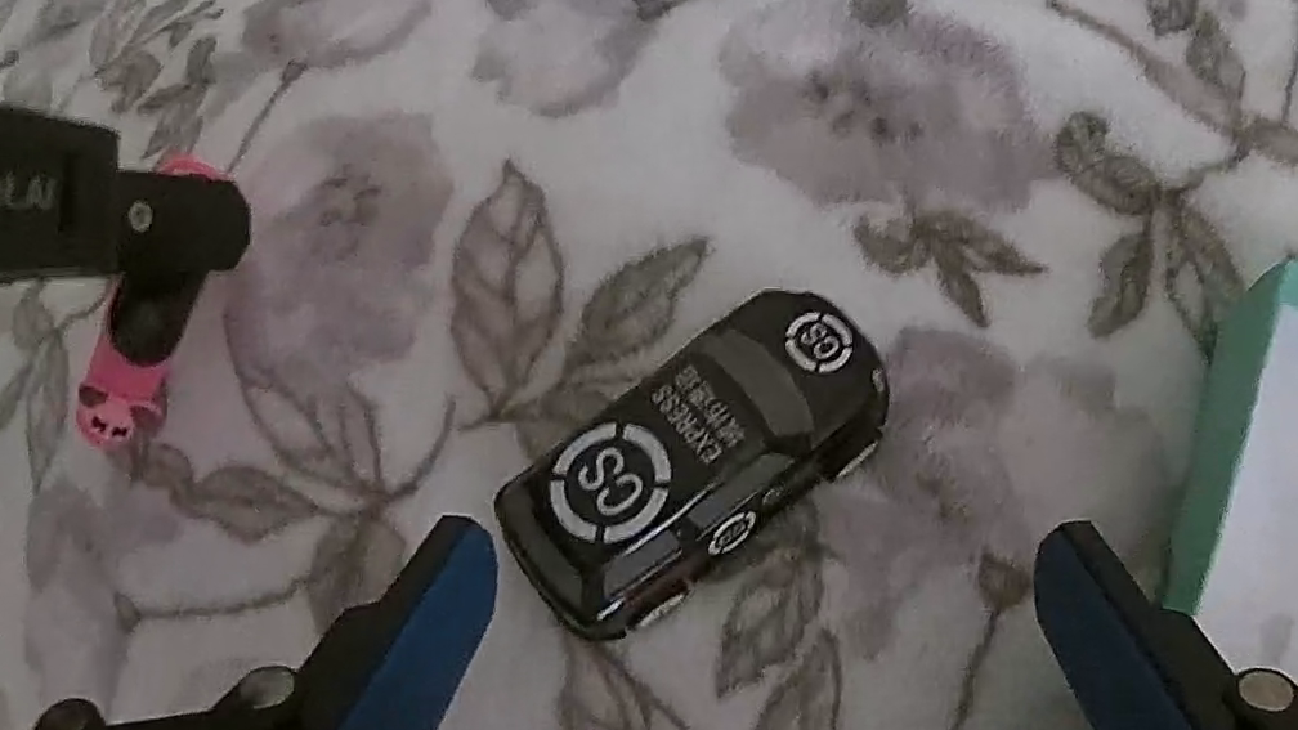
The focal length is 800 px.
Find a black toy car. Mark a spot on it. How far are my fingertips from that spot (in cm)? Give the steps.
Where the fingertips would meet: at (764, 525), depth: about 12.9 cm
Black toy car: at (701, 456), depth: about 11.8 cm
Ahead = object depth - fingertip depth = 11.8 - 12.9 = -1.1 cm
Right of the fingertips: about -1.0 cm
Down from the fingertips: about -1.4 cm
Distance = sqrt(ahead^2 + right^2 + down^2) = sqrt((-1.1)^2 + (-1.0)^2 + (-1.4)^2) = 2.0 cm
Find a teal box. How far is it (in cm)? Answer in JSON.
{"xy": [1235, 379], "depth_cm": 12.6}
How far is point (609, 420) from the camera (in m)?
0.120
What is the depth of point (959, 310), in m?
0.154
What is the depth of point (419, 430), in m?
0.147
